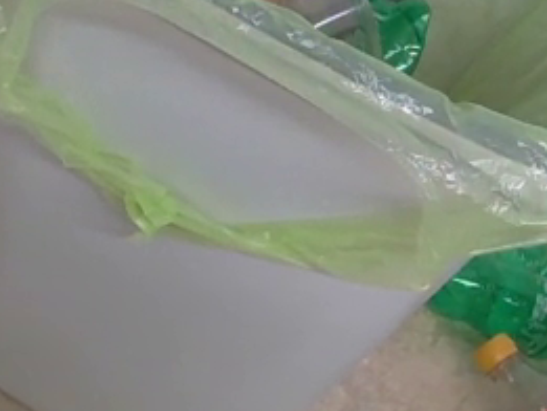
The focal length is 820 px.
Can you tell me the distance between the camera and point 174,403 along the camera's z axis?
0.389m

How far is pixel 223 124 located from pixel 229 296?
0.091m

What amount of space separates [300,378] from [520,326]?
1.045ft

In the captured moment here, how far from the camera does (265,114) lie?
0.246 m

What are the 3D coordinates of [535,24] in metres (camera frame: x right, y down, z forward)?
(0.129, -0.089, 0.409)

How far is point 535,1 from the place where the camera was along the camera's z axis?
41.9 centimetres

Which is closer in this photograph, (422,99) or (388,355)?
(422,99)

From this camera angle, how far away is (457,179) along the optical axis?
0.240m

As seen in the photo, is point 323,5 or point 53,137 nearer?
point 53,137

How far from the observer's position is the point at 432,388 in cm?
59.7

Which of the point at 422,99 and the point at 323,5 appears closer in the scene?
the point at 422,99

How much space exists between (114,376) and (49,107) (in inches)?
6.52

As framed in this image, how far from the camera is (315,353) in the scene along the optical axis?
346mm

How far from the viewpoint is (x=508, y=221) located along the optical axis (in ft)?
0.812

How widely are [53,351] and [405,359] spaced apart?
0.980 feet

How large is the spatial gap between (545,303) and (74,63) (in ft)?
1.547

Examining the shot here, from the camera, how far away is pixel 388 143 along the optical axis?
0.237 m

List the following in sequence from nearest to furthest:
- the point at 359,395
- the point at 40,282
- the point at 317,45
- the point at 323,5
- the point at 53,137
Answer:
the point at 317,45
the point at 53,137
the point at 323,5
the point at 40,282
the point at 359,395

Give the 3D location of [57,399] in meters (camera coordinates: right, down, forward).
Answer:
(-0.114, 0.102, 0.423)

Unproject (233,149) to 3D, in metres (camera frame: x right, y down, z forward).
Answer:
(-0.013, -0.018, 0.262)

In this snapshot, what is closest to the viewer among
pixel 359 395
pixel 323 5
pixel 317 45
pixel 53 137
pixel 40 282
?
pixel 317 45

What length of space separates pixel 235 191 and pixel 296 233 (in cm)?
2.5

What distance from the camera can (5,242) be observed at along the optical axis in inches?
13.95
